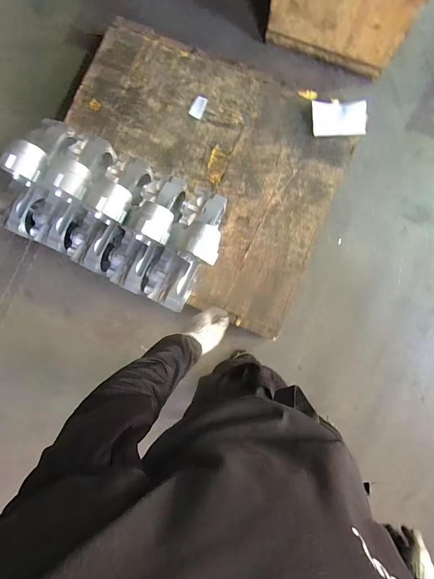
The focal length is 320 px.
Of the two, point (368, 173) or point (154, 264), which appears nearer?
point (154, 264)

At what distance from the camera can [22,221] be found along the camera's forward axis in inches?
47.62

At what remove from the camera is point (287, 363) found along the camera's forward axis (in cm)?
141.3

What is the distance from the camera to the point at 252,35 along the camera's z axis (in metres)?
1.580

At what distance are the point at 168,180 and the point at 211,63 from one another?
26.04 inches

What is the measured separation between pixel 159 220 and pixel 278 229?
21.73 inches

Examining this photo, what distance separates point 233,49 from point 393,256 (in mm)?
1316

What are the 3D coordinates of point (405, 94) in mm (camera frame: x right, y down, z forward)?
(934, -967, 1583)

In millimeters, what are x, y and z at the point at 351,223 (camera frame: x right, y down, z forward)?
(623, -306, 1481)

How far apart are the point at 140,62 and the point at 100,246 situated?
0.910 meters

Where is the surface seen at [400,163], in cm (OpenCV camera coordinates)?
(88.3, -60.4, 153.7)

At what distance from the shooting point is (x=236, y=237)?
4.524 feet

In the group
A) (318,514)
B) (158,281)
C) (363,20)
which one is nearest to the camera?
(318,514)

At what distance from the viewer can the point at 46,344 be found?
1433 millimetres

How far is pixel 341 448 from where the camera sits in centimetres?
36.5

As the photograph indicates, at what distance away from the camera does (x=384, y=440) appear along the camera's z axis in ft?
4.522

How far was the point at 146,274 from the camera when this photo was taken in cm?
121.7

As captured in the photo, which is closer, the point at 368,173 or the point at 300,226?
the point at 300,226

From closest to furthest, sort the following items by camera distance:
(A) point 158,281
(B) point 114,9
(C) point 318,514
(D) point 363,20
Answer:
1. (C) point 318,514
2. (A) point 158,281
3. (D) point 363,20
4. (B) point 114,9

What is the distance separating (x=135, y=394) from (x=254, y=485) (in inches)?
7.94

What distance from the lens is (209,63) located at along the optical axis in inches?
57.01

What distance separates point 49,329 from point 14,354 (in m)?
0.188

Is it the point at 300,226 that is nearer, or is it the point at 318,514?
the point at 318,514
